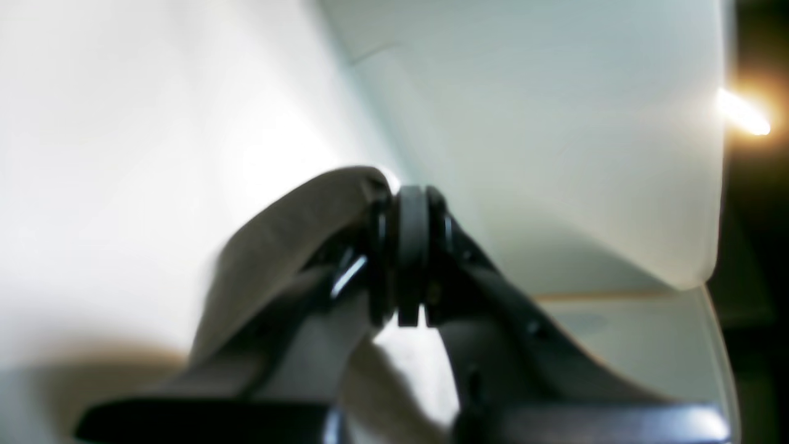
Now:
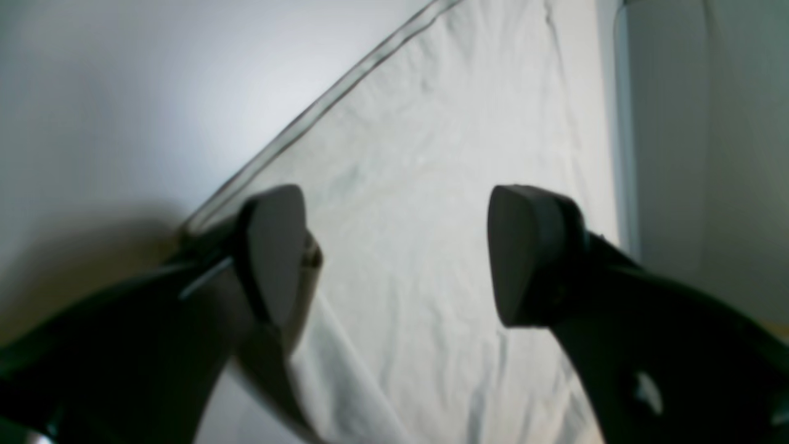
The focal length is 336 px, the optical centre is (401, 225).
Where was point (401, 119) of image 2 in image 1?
out of view
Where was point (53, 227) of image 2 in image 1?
out of view
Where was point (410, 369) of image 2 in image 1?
out of view
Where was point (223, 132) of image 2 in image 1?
out of view
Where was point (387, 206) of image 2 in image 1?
out of view
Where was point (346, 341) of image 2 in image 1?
out of view
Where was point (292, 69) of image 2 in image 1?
out of view
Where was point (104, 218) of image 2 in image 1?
out of view
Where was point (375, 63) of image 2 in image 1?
out of view
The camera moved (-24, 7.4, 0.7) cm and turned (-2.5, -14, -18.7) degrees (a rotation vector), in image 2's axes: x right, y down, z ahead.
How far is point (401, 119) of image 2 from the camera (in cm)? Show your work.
Same point in image 1: out of view, so can't triangulate
Depth by eye ≈ 22.1 cm
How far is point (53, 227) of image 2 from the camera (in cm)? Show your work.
Same point in image 1: out of view, so can't triangulate
Depth by eye ≈ 11.4 cm
